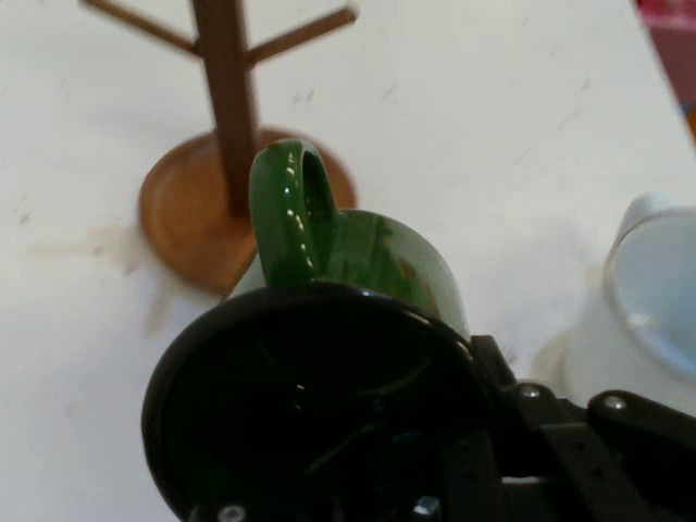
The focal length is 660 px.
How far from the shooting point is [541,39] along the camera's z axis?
0.589 meters

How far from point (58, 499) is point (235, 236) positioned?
7.13 inches

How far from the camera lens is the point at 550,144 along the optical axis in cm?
50.6

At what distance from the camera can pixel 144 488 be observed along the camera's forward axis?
347mm

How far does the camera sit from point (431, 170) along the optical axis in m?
0.488

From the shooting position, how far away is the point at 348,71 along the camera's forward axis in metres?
0.558

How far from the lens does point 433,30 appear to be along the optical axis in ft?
1.940

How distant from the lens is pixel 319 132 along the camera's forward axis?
1.683 feet

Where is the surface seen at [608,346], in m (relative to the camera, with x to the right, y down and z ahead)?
(0.130, 0.043, 0.332)

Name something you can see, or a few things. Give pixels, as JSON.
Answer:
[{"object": "green mug", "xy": [359, 262]}]

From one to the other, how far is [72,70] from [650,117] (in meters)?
0.472

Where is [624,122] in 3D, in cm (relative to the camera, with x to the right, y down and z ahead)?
(21.7, -10.9, 52.1)

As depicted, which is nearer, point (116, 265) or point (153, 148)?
point (116, 265)

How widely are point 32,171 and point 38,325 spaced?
136 millimetres

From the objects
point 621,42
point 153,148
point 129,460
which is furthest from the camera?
point 621,42

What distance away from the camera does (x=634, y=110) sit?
530mm

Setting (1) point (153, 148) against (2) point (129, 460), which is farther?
(1) point (153, 148)

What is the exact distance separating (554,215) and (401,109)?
15.1 cm
